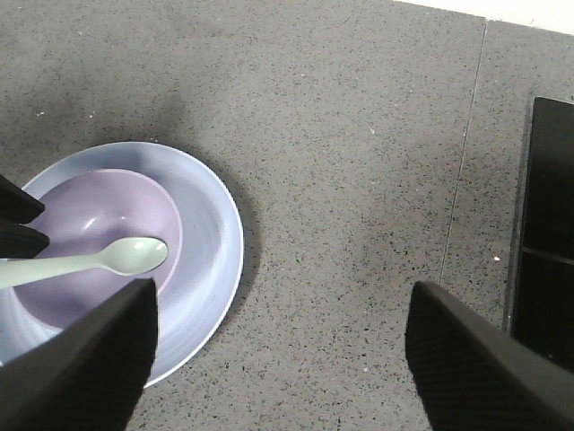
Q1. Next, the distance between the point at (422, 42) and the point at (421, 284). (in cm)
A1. Just about 46.9 cm.

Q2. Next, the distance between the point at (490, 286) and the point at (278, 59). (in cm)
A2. Just about 32.7 cm.

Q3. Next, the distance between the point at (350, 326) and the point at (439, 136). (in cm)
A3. Just about 21.9 cm.

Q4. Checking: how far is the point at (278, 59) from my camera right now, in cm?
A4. The depth is 51.2 cm.

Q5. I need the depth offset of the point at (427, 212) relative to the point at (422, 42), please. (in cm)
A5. Close to -10.1 cm.

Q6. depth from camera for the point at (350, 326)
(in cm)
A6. 37.0 cm from the camera.

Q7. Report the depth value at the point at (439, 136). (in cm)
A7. Somewhere near 45.7 cm.

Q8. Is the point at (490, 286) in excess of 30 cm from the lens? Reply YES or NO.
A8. YES

